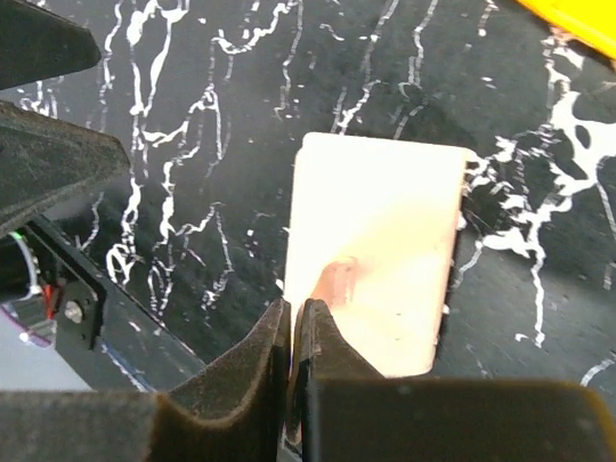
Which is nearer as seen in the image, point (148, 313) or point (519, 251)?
point (519, 251)

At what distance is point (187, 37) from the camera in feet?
0.93

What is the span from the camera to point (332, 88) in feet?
0.78

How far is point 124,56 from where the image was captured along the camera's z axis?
319 mm

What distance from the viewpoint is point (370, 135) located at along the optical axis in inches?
9.16

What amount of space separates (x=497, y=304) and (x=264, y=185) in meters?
0.14

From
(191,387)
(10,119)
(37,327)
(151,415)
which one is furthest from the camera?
(37,327)

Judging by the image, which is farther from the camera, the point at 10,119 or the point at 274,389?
the point at 10,119

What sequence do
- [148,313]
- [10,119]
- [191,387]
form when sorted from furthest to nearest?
[148,313], [10,119], [191,387]

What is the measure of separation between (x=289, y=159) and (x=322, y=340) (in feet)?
0.56

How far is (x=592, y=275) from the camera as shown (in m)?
0.19

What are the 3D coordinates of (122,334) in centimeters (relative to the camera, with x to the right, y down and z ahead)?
(-15.0, 8.4, 40.0)

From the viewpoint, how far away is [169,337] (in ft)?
1.19

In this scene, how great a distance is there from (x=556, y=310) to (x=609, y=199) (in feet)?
0.17

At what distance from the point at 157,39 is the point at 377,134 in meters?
0.15

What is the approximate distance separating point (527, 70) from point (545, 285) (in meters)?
0.09

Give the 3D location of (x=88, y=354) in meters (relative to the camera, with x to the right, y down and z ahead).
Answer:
(-0.194, 0.109, 0.438)

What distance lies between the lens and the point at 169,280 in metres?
0.34

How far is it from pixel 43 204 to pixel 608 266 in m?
0.20

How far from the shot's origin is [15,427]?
32 millimetres

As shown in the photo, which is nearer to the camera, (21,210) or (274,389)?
(274,389)

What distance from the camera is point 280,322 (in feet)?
0.39

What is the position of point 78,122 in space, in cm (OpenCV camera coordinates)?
(-16.6, -7.8, 36.4)
